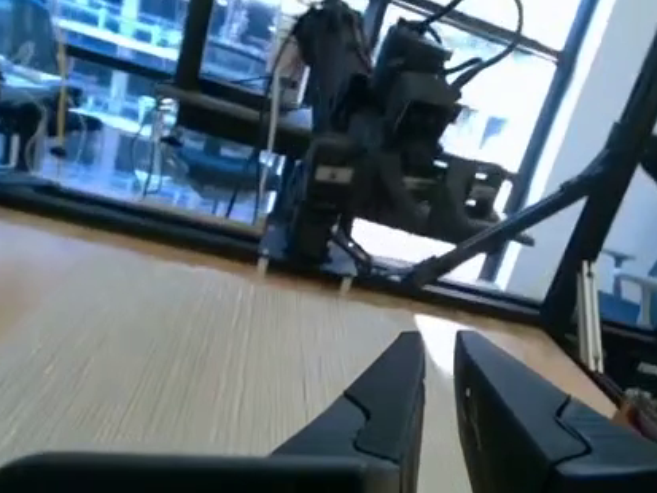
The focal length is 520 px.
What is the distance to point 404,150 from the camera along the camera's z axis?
456 mm

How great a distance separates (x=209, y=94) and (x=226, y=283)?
56.2 centimetres

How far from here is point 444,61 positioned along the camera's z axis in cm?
47.3

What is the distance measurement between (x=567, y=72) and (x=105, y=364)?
9.565 ft

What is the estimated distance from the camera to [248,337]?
482 mm

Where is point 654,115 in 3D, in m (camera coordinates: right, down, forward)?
(0.413, -0.167, 0.617)

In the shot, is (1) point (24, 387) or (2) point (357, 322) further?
(2) point (357, 322)

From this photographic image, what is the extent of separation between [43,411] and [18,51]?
9.237 feet

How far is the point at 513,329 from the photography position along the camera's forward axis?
0.675 m

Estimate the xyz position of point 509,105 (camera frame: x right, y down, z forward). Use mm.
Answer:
(1037, -803, 2871)

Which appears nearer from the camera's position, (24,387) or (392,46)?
(24,387)

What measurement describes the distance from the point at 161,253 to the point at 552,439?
596 mm

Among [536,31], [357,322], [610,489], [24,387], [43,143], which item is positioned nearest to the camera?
[610,489]

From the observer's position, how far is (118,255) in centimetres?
58.2

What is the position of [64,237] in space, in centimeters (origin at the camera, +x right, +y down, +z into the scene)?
(-28.5, -0.9, 58.7)

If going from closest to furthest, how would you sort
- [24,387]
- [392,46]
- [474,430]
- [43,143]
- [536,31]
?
[474,430] < [24,387] < [392,46] < [43,143] < [536,31]

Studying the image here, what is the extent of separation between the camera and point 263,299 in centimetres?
57.1

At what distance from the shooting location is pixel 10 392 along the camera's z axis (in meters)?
0.343

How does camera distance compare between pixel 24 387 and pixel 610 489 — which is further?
pixel 24 387

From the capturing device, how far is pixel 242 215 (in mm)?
769

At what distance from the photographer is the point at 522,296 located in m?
0.755

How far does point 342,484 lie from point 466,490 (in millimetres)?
374

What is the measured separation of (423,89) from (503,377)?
402mm
